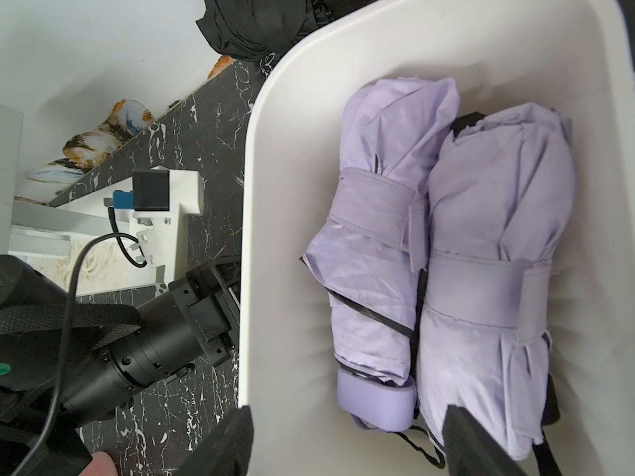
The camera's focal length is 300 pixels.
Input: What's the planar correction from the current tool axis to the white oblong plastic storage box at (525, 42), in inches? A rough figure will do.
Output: right: 3 inches / up: 4 inches
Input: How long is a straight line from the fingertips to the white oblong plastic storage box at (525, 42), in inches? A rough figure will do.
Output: about 7 inches
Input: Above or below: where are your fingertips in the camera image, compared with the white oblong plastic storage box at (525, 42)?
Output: below
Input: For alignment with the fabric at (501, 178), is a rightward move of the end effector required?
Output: yep
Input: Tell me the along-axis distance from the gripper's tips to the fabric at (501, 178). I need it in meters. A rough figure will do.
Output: about 0.06 meters
